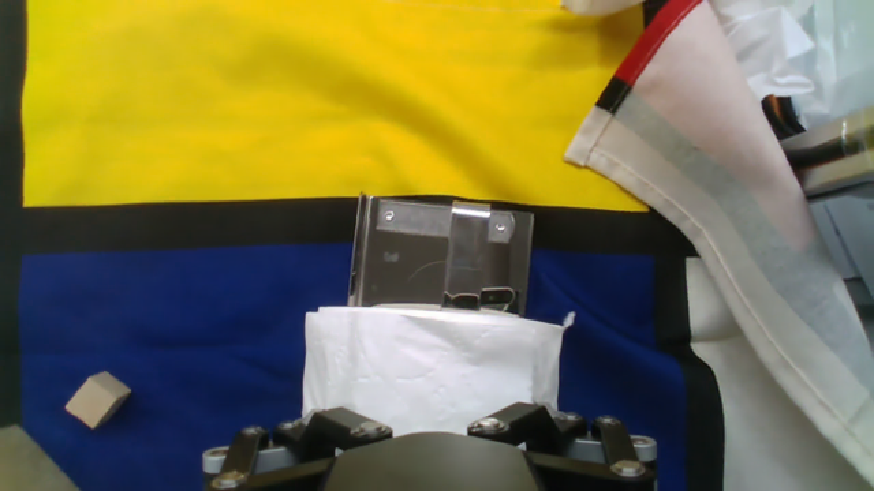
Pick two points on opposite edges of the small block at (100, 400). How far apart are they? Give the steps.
Actual size ≈ 2.1 cm
Edge pixels: (81, 386), (114, 412)
Size in pixels = sqrt((114 - 81)^2 + (412 - 386)^2) = 42 px
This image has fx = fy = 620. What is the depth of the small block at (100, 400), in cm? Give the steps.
Depth = focal length * actual size / size in pixels = 620 * 2.1 / 42 = 31.0 cm
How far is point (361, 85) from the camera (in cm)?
36.2
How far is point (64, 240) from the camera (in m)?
0.34
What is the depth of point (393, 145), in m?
0.36
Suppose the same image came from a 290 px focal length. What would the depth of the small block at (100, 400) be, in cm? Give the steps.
Depth = focal length * actual size / size in pixels = 290 * 2.1 / 42 = 14.5 cm
